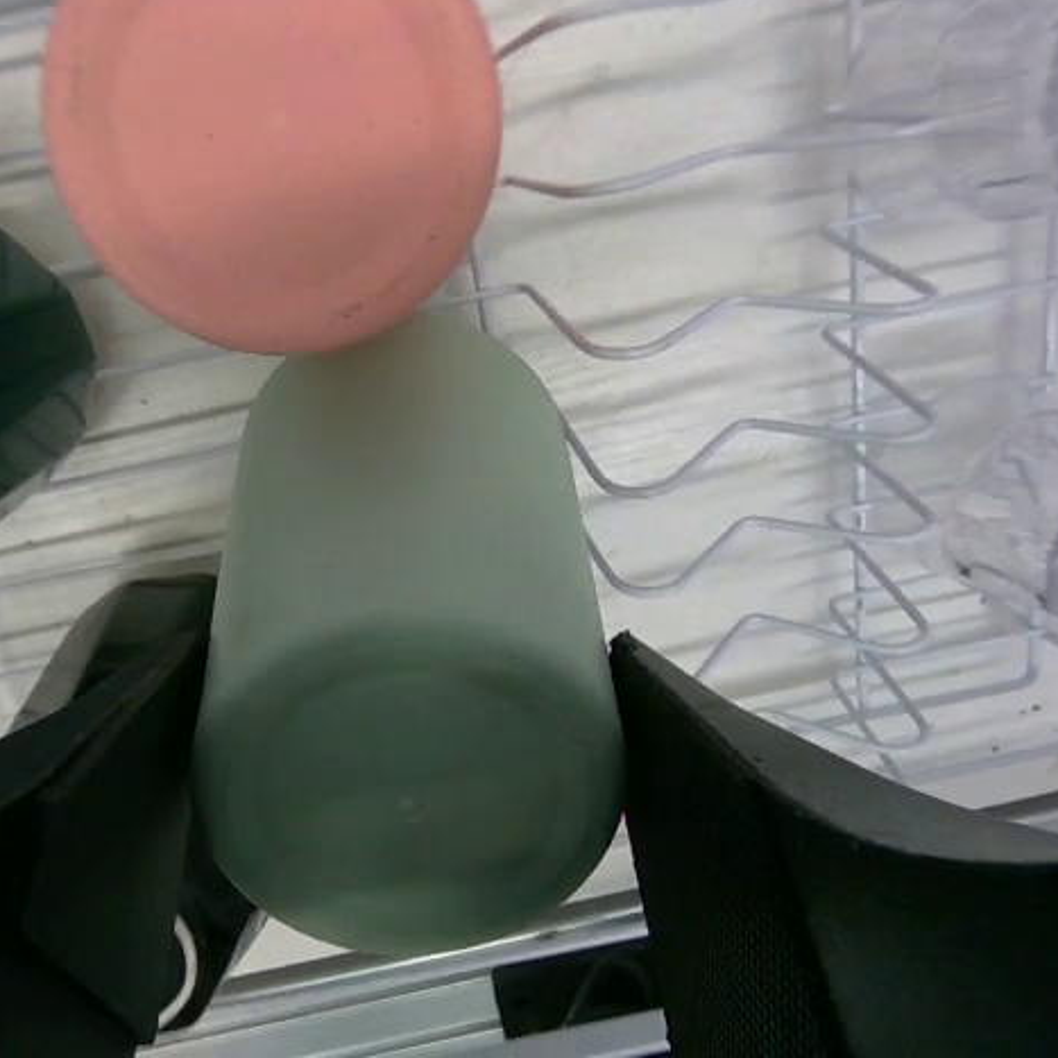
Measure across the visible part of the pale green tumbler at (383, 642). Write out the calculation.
Actual size ≈ 5.7 cm
Endpoints: (210, 674), (596, 604)
Size in the image = √((596 − 210)² + (674 − 604)²) = 392 px
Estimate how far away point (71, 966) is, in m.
0.092
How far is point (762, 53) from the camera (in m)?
0.258
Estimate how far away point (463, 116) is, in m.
0.115
